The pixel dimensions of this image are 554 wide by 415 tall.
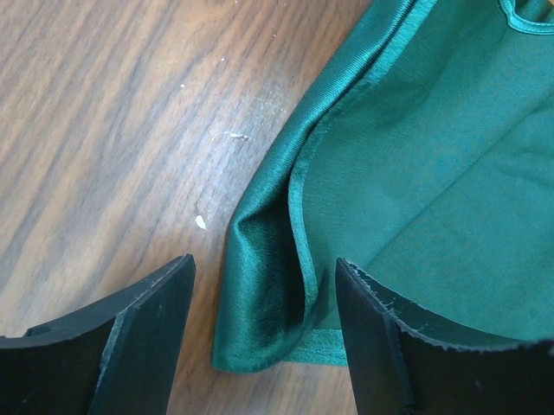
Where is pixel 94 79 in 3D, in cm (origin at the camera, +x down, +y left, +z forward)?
(-6.2, 8.9, 15.9)

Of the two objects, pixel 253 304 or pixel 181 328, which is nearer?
pixel 181 328

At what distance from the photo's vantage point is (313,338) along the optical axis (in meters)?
0.168

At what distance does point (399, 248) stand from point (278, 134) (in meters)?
0.091

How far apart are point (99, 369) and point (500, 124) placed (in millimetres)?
235

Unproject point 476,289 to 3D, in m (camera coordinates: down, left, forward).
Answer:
(0.046, -0.114, 0.197)

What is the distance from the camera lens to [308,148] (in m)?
0.159

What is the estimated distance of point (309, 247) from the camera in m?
0.159

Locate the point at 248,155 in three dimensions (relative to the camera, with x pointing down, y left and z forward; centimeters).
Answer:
(-2.8, 1.8, 17.3)

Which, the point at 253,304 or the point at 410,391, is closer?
the point at 410,391

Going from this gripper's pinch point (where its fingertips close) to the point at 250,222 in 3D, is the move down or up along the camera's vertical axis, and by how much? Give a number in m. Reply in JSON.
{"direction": "up", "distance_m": 0.019}

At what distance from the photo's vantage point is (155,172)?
0.162 meters

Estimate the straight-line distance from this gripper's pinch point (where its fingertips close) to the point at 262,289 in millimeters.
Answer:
13

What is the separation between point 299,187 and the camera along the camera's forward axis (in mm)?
157

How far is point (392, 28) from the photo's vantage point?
15.2 centimetres

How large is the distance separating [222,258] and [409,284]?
0.104 meters

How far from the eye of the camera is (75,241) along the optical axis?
0.493ft

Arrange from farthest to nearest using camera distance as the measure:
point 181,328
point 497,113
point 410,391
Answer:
point 497,113, point 181,328, point 410,391

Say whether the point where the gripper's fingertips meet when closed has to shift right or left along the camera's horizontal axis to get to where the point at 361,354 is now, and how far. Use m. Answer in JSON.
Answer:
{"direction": "right", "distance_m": 0.032}

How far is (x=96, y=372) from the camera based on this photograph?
0.229 feet

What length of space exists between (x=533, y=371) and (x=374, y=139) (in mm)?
154

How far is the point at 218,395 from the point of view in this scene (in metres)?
0.158

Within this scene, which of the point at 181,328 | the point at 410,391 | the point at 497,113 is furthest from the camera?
the point at 497,113

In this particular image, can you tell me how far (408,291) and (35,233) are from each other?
0.610 feet

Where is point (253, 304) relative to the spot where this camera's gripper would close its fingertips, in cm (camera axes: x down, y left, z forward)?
(1.8, 0.5, 0.3)

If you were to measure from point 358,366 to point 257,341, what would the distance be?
0.056 metres
